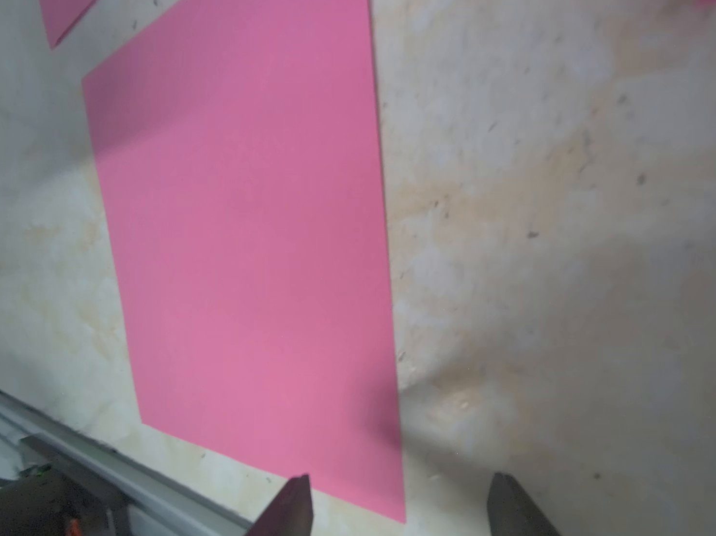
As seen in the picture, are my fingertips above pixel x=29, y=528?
Yes.
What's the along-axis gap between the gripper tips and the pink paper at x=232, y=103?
Around 0.08 meters to go.
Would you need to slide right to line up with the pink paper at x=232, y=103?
No.
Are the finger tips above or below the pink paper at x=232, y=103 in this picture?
The finger tips appear below the pink paper at x=232, y=103 in the picture.
